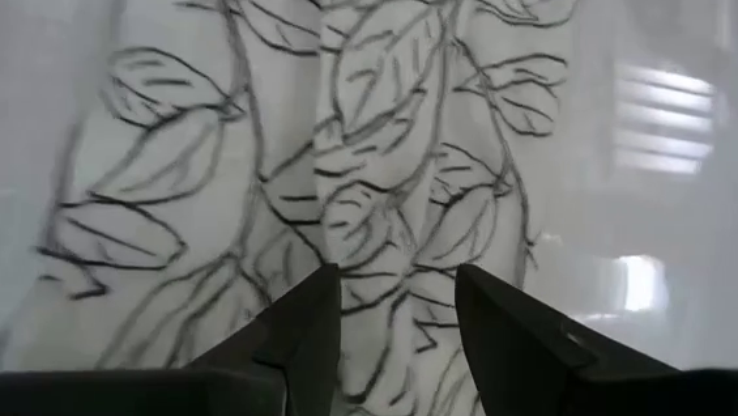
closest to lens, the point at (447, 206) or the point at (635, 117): the point at (447, 206)
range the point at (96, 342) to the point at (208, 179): 0.062m
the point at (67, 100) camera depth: 0.132m
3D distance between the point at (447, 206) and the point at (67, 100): 0.133m
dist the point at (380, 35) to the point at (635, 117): 0.129m
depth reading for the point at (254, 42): 0.147m
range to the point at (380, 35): 0.153m
